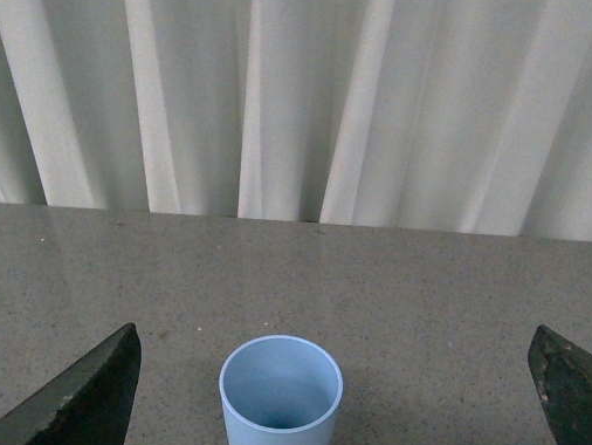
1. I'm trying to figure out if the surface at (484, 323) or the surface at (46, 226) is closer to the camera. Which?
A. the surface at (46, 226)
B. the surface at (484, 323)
B.
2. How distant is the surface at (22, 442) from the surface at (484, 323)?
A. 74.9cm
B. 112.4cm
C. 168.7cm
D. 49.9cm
D.
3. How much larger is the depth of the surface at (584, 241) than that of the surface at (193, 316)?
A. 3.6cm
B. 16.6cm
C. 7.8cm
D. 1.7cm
B.
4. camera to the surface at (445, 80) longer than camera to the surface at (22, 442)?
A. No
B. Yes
B.
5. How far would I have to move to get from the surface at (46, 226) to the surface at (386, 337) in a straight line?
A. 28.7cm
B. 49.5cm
B.
